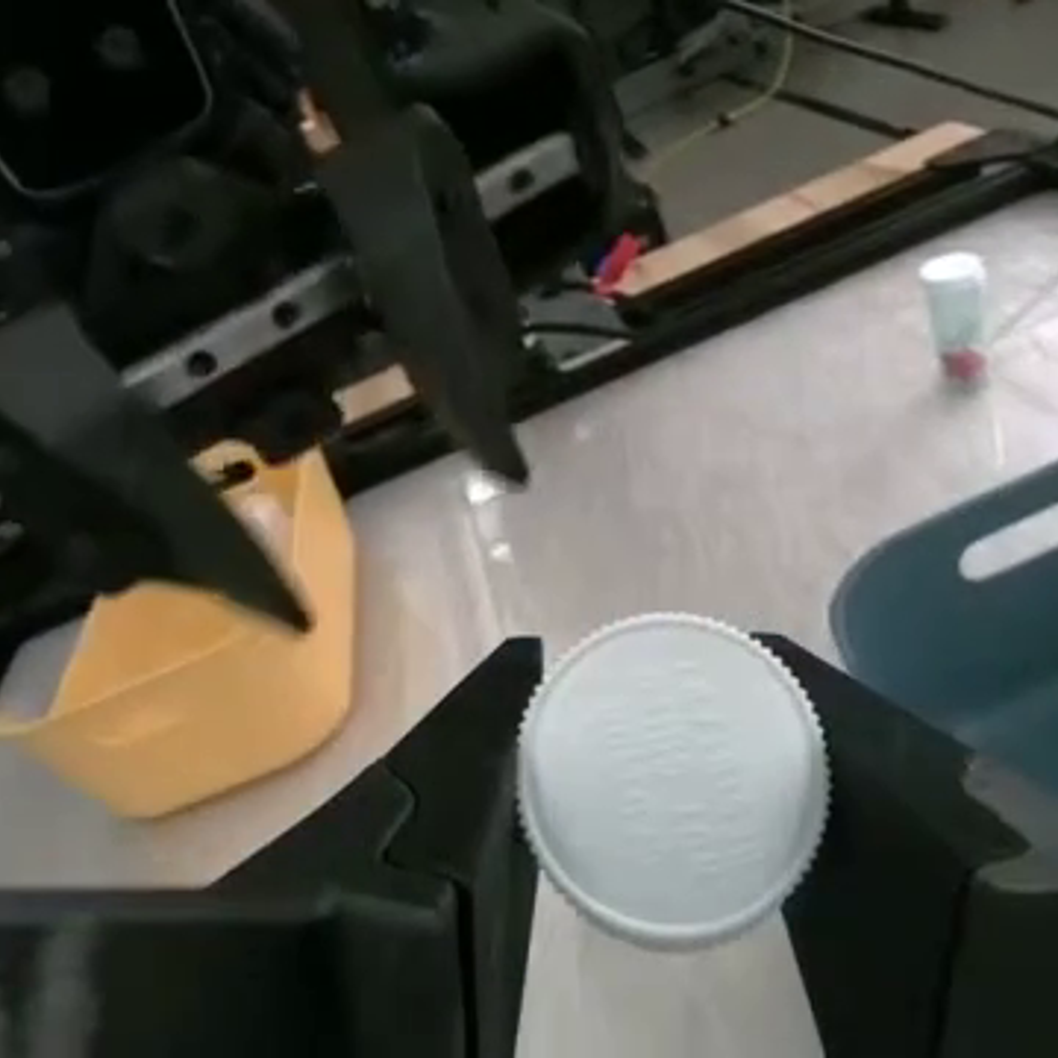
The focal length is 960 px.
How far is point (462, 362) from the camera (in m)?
0.159
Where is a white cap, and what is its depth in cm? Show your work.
Location: (671, 750)
Opposite edges: (674, 615), (674, 947)
Apparent span = 947 - 615 = 332 px
True span ≈ 2.5 cm
Depth = focal length * true span / apparent span = 960 * 2.5 / 332 = 7.2 cm
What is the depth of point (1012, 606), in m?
0.288
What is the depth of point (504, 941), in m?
0.074
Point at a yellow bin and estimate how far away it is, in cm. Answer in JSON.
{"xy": [201, 700], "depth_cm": 37.7}
